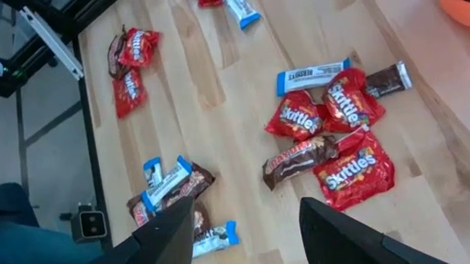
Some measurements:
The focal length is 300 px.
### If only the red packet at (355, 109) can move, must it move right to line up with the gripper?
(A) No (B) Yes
A

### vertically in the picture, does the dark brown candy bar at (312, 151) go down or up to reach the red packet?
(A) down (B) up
B

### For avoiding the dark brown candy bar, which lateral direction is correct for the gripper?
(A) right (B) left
B

